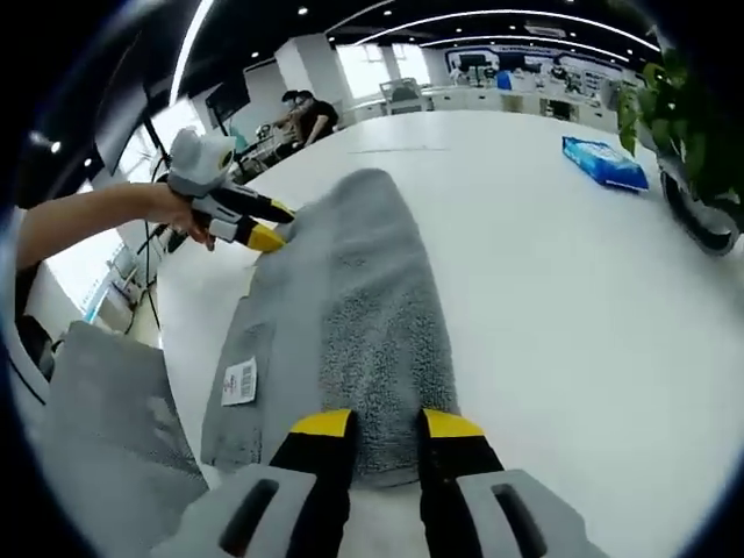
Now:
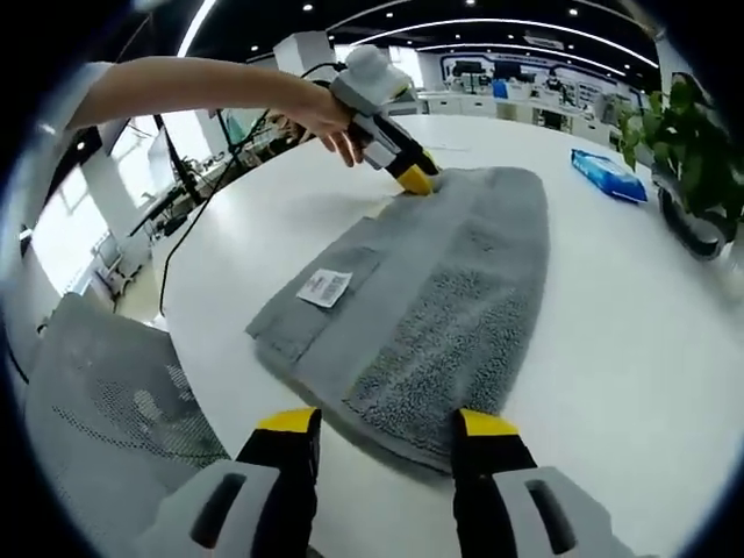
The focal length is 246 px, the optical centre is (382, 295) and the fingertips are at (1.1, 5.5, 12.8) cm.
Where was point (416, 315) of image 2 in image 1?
[330, 361]
